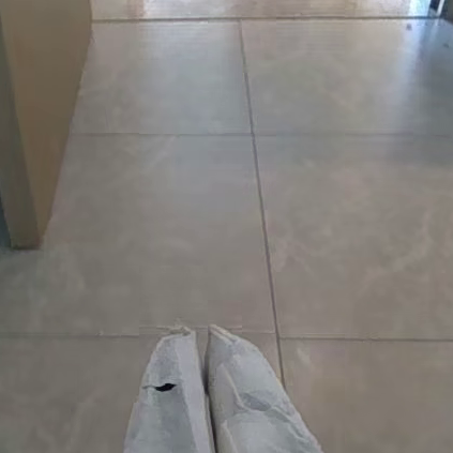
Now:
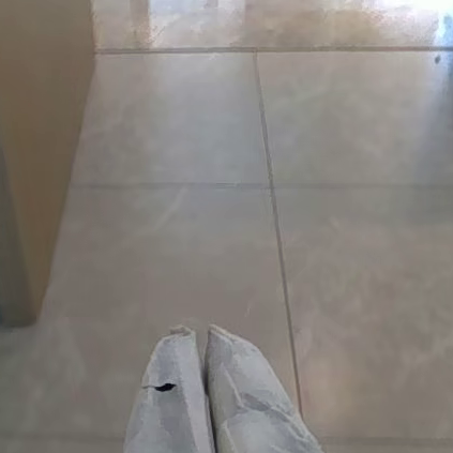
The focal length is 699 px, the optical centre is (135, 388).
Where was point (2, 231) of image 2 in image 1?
[10, 156]
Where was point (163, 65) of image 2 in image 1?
[154, 33]
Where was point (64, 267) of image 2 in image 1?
[64, 201]
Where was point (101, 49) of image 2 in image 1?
[97, 19]
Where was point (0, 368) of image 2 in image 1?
[8, 283]
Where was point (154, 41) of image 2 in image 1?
[147, 11]
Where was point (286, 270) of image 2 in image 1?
[264, 203]
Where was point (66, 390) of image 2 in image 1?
[67, 300]
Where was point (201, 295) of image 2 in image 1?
[188, 223]
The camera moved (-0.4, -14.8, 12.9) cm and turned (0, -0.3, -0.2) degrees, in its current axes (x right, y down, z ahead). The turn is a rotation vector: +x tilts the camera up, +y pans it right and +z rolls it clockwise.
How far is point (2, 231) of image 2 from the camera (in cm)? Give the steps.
In image 1: (10, 156)
Lens distortion: small
Corrected for the turn = (10, 156) rotated by (0, 0.3, 0.2) degrees = (15, 156)
Parallax in y = 156 - 231 = -75 px
Pixels from centre = 156 - 388 = -232 px
Depth = (focal length · move down - pixels from centre · move ahead) / parallax = (699 · (-14.8) - (-232) · 12.9) / (-75) = (-10345.2 - (-2992.8)) / (-75) = -7352.4 / (-75) = 98.0 cm
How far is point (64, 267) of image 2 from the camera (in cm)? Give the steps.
In image 1: (64, 201)
Lens distortion: small
Corrected for the turn = (64, 201) rotated by (0, 0.3, 0.2) degrees = (68, 201)
Parallax in y = 201 - 267 = -66 px
Pixels from centre = 201 - 388 = -187 px
Depth = (focal length · move down - pixels from centre · move ahead) / parallax = (699 · (-14.8) - (-187) · 12.9) / (-66) = (-10345.2 - (-2412.3)) / (-66) = -7932.9 / (-66) = 120.2 cm
